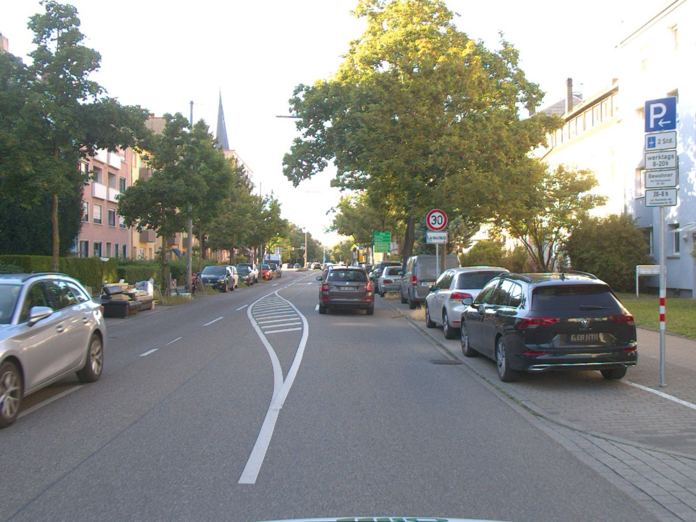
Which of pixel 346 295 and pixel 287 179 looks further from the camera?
pixel 287 179

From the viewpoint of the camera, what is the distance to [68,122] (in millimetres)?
16613

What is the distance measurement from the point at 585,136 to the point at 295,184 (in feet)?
66.2

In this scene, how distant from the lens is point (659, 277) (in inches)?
1245

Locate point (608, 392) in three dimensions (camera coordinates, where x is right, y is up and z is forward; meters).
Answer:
(3.22, -1.55, 8.65)

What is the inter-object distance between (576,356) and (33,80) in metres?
14.7

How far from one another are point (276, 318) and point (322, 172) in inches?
425

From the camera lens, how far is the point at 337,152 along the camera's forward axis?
26.2m

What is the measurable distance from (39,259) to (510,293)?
72.2 ft

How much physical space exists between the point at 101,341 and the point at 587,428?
6470 mm

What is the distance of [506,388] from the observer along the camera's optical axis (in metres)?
9.26

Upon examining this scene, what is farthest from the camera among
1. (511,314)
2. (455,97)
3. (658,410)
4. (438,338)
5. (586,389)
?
(455,97)

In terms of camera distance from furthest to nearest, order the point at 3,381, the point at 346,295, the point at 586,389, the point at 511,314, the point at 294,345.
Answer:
1. the point at 346,295
2. the point at 294,345
3. the point at 511,314
4. the point at 586,389
5. the point at 3,381

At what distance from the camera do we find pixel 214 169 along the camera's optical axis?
123 ft

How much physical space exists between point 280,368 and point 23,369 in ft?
13.1

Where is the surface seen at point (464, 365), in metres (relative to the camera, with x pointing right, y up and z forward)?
(1.91, -1.63, 11.52)

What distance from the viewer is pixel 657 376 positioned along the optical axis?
9773 mm

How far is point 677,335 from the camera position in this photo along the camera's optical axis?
49.6ft

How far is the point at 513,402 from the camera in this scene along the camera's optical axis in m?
8.19

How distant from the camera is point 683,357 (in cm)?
1163

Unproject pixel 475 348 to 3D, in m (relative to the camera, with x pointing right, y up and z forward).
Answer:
(2.24, -1.46, 12.35)

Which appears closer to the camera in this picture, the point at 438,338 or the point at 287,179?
the point at 438,338

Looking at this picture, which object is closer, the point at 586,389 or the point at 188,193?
the point at 586,389
